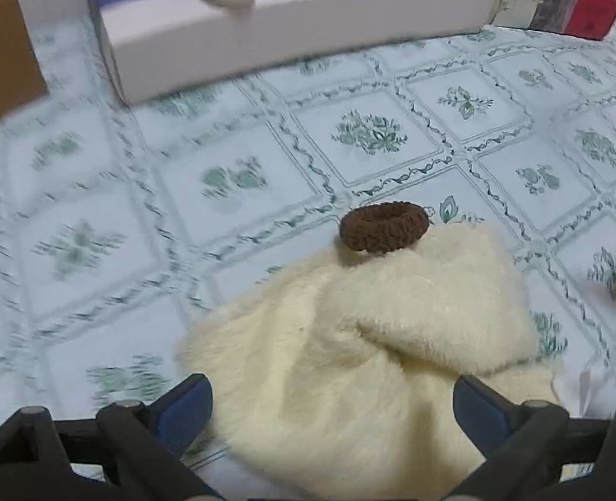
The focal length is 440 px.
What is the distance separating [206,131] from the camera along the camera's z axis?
27.5cm

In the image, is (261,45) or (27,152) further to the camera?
(261,45)

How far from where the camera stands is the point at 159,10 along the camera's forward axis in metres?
0.256

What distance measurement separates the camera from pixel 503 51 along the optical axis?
0.365 meters

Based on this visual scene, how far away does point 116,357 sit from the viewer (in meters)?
0.194

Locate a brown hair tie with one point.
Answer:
[384,228]

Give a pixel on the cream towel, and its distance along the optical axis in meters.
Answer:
(370, 349), 0.168 meters

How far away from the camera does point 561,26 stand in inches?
16.72

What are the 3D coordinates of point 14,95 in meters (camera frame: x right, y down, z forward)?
(-0.222, -0.119, 0.264)

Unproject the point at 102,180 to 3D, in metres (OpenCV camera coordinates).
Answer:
(-0.126, -0.044, 0.248)

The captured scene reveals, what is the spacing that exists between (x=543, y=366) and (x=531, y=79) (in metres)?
0.274

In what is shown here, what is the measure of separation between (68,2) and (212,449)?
452 mm

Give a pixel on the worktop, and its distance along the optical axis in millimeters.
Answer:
(80, 231), 228 millimeters

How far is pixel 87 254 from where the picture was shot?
22.1cm

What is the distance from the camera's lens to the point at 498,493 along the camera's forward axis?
0.061 m

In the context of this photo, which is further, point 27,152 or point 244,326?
point 27,152

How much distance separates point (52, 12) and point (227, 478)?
1.494ft

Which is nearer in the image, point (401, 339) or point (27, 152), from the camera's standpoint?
point (401, 339)

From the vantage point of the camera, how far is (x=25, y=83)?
0.265 metres

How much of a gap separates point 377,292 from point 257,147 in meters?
0.137
